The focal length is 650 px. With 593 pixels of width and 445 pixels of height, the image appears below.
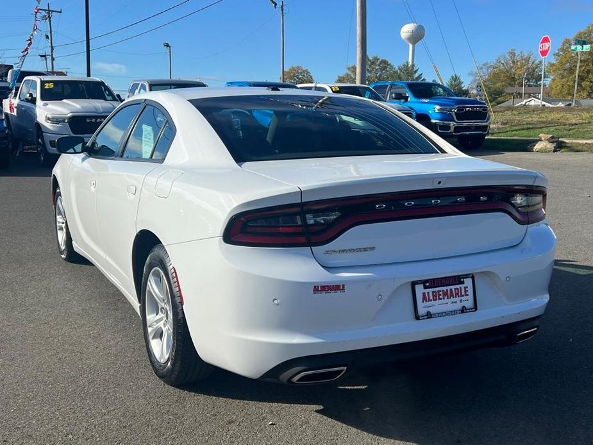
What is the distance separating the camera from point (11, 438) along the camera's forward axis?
3.04 metres

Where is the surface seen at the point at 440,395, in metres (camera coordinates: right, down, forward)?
(0.77, 0.93, 3.48)

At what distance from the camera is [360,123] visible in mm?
4219

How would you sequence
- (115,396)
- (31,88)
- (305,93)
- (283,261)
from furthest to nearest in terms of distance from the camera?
(31,88), (305,93), (115,396), (283,261)

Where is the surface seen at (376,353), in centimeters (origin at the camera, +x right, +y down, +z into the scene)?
(36, 59, 293)

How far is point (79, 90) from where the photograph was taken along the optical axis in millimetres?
15766

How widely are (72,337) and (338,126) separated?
2.25 meters

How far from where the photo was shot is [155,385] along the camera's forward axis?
141 inches

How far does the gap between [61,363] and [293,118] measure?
204 cm

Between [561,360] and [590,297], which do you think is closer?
[561,360]

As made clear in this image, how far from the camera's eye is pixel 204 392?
11.5 ft

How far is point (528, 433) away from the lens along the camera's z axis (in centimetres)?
308

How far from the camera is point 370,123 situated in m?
4.25

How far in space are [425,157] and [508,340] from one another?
3.71ft

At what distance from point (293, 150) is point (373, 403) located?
1.46 m

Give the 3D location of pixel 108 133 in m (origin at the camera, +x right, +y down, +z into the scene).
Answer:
(-1.47, -0.69, 5.07)

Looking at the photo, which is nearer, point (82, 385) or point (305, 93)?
point (82, 385)

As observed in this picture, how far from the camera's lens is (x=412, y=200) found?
300 centimetres

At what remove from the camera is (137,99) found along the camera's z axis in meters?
4.69

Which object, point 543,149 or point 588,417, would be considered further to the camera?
point 543,149

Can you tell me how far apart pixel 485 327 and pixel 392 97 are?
16796mm

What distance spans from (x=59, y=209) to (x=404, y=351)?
13.9 feet

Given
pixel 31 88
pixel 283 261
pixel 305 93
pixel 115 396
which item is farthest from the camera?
pixel 31 88
